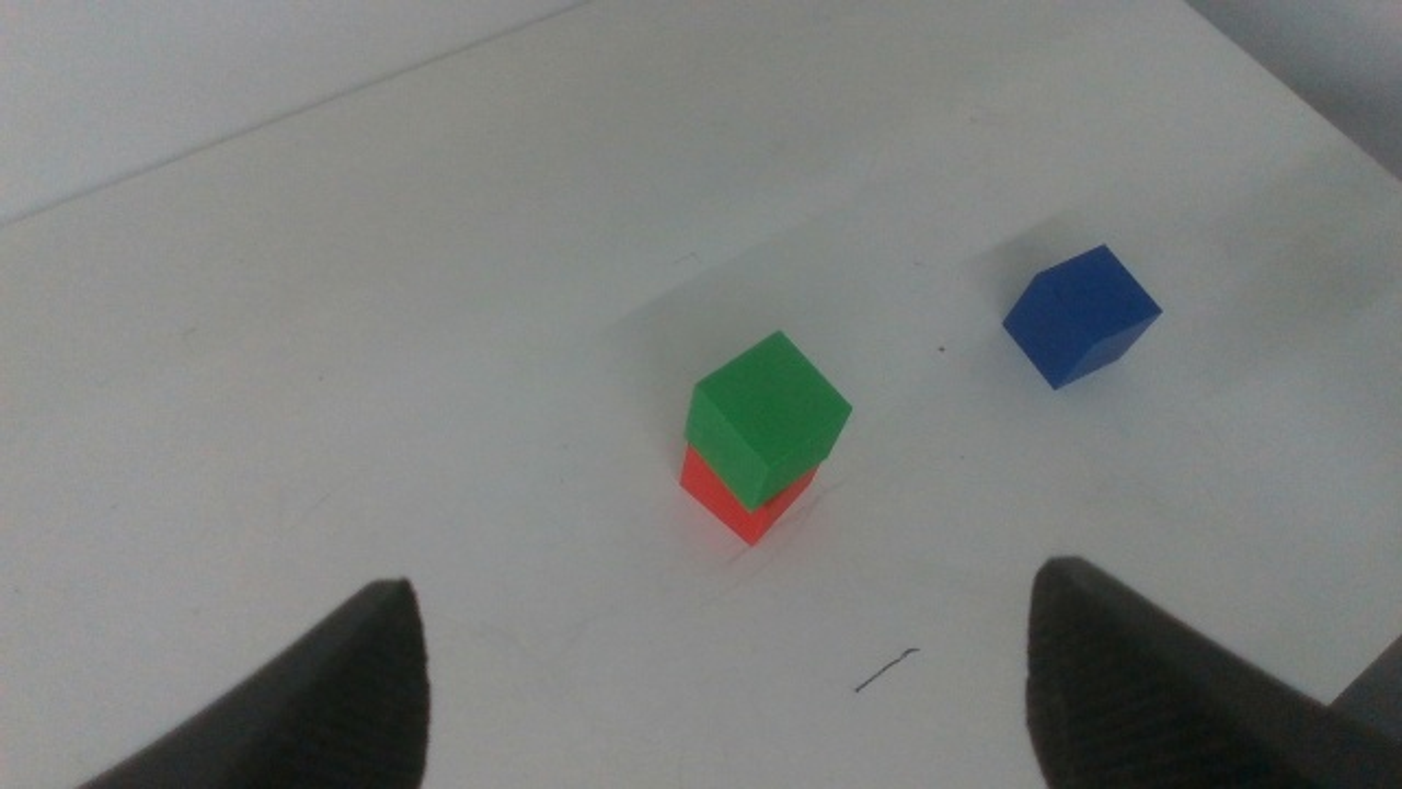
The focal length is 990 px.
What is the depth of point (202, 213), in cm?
58.1
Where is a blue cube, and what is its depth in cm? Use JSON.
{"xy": [1078, 314], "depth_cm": 52.7}
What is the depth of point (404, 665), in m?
0.11
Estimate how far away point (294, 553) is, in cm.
47.8
